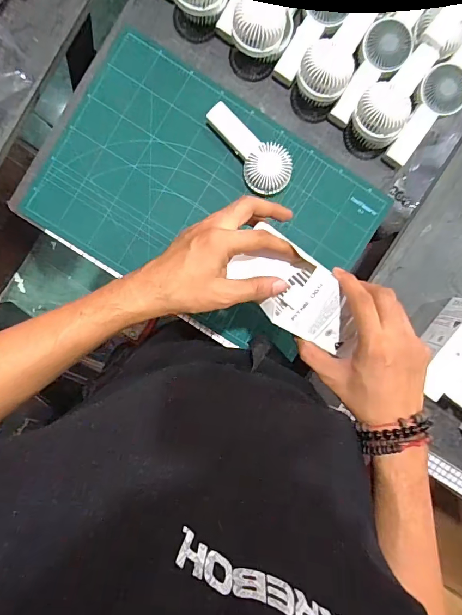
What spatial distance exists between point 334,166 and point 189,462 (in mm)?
453

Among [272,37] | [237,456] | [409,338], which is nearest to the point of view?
[237,456]

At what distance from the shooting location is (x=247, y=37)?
48.7cm

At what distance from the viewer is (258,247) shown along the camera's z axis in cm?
36.2

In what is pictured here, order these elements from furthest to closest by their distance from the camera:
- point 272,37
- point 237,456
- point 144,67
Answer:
point 144,67, point 272,37, point 237,456

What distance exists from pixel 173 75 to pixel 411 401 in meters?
0.517

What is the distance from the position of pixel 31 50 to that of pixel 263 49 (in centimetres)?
32.4

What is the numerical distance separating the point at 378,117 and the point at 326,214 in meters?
0.137

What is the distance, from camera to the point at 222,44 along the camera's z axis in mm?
550

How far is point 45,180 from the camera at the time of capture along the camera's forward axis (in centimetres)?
55.4

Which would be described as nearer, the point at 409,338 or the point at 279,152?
the point at 409,338

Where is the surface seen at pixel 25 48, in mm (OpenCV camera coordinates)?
(-284, -358, 544)

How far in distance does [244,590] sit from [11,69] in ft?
2.176

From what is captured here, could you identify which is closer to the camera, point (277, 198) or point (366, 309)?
point (366, 309)

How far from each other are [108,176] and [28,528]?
458 mm

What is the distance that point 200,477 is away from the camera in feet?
1.017

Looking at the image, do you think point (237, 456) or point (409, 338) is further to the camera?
point (409, 338)

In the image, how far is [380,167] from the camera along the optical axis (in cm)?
57.0

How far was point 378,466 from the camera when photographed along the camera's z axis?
0.354 m

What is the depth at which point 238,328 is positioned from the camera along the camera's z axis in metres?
0.578

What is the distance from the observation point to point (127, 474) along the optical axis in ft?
0.954

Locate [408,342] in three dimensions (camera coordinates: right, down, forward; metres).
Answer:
(0.163, 0.032, 0.360)

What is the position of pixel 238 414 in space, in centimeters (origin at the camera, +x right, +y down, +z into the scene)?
(0.7, 9.6, 35.0)
